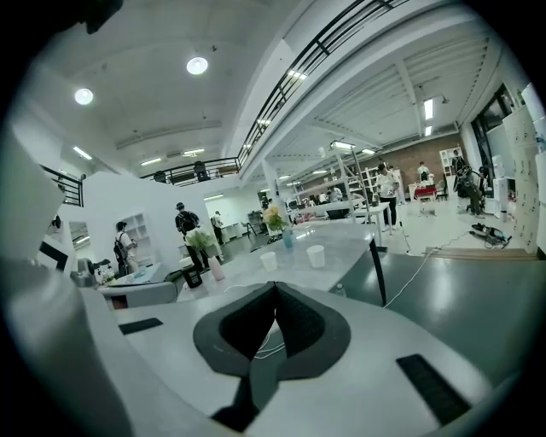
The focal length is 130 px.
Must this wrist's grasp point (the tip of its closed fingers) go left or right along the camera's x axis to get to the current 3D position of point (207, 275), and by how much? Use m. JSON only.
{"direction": "left", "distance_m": 0.418}

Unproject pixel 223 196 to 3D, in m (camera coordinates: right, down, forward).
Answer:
(-2.288, -1.049, 5.308)

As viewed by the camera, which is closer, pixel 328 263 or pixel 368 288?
pixel 328 263

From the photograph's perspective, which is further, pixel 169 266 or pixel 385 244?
pixel 169 266

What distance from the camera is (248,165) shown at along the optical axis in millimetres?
4162

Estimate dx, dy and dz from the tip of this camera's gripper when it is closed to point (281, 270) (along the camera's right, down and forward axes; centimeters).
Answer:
(3.1, 17.2, 45.1)

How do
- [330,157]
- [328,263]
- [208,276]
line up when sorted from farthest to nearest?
[330,157], [208,276], [328,263]

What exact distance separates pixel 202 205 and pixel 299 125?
3212mm

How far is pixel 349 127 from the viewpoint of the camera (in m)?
2.823

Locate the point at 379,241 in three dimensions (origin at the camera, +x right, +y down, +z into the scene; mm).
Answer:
(1950, 401, 2059)

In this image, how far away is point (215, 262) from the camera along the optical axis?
24.09 inches

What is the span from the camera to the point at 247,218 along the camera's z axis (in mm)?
5746

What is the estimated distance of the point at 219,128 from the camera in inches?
193.67

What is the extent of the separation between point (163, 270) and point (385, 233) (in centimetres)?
416.6

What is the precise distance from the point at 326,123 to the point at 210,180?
4436 mm

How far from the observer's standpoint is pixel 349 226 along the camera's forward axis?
2.851 feet

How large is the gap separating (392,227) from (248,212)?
17.343 feet

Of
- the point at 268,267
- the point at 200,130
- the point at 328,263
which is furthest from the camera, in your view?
the point at 200,130

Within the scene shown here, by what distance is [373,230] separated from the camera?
65.2 cm

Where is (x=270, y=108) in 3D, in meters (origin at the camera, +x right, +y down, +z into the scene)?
(-0.171, -2.873, 2.686)

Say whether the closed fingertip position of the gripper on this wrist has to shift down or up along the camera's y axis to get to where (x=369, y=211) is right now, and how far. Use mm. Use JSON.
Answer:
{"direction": "up", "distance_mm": 235}

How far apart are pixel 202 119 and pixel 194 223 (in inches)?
182.64

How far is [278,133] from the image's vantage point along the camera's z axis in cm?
248.9

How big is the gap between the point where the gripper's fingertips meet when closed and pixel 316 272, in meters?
0.418

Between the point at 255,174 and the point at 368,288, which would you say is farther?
the point at 255,174

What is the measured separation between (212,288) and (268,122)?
3875 mm

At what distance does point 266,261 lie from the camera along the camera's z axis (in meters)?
0.571
